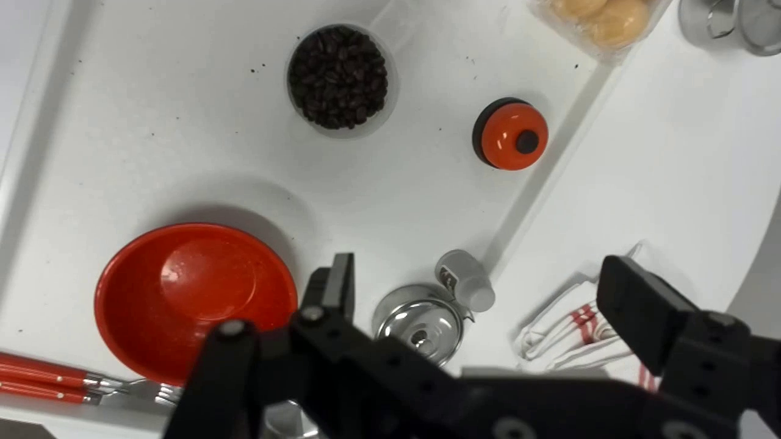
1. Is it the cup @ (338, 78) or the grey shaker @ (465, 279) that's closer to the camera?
the cup
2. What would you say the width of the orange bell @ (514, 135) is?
2.4 in
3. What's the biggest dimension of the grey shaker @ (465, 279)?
3.0 in
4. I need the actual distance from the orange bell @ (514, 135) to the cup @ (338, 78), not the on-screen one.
6.4 in
